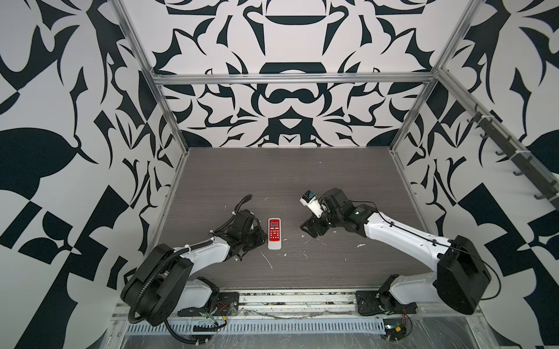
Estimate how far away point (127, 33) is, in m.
0.80
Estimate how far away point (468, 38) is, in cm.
79.8
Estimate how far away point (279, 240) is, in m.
0.89
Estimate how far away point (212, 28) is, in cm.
80.6
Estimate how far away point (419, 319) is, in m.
0.72
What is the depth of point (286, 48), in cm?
86.9
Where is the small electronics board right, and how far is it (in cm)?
(395, 329), 71.5 cm
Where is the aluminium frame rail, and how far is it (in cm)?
(281, 78), 96.8 cm
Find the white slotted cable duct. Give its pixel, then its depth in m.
(248, 325), 0.716 m
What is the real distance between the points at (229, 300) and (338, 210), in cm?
48.6
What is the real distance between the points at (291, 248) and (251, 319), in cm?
27.6
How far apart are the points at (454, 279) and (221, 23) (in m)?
0.99
